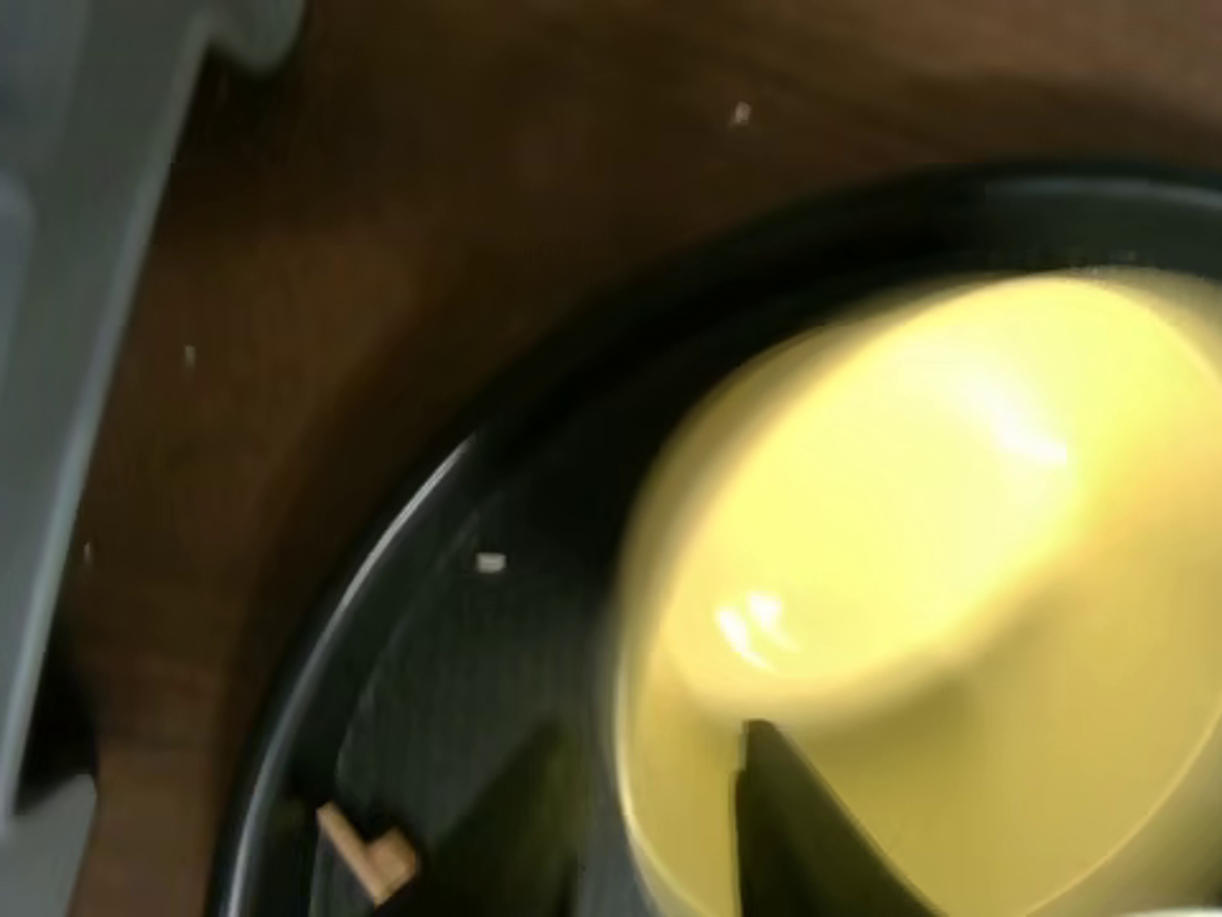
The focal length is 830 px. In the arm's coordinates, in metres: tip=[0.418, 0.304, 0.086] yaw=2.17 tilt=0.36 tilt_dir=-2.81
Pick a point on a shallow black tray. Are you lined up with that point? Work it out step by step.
Shallow black tray: at (441, 658)
Going straight down, the gripper lands at: (614, 583)
Offset right in the picture ≈ -0.038 m
Offset up in the picture ≈ -0.016 m
Picture right, in the arm's axes = (cos(yaw), sin(yaw)) = (cos(2.17), sin(2.17)) = (-0.564, 0.826)
Picture up, in the arm's axes = (-sin(yaw), cos(yaw)) = (-0.826, -0.564)
Move = offset right · picture right + offset up · picture up = -0.038 · (-0.564, 0.826) + (-0.016) · (-0.826, -0.564) = (0.035, -0.022) m
Target = tip + move = (0.418, 0.304) + (0.035, -0.022) = (0.453, 0.282) m
Length of the move = √(0.035² + (-0.022)²) = 0.041 m
Lined up (within 0.02 m)? 0.041 ≥ 0.02, so no
